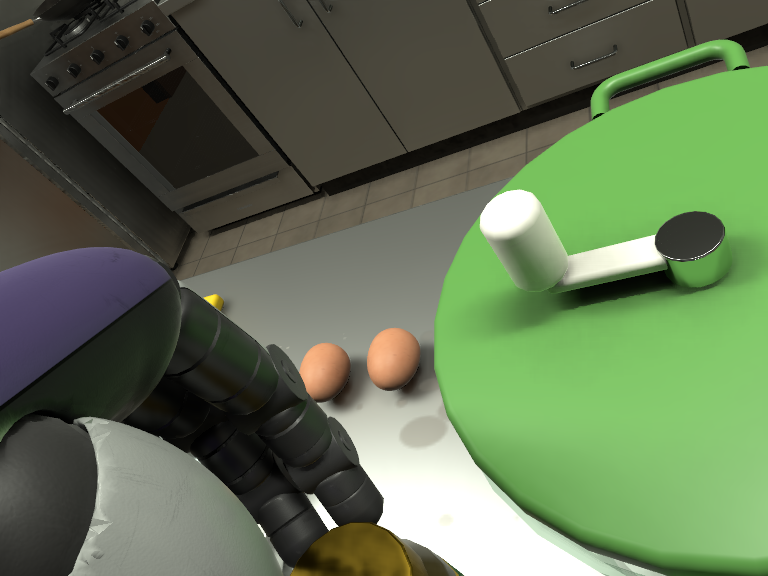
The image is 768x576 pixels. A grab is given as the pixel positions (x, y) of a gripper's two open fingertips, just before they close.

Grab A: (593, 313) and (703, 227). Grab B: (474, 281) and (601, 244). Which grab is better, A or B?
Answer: B

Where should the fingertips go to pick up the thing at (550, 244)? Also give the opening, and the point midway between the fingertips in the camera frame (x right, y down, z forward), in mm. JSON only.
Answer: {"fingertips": [[548, 311], [573, 206]], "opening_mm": 55, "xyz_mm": [73, -13, 276]}

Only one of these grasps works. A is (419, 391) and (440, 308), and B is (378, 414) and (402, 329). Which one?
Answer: B

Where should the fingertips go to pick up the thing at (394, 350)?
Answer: [[362, 373], [443, 359]]

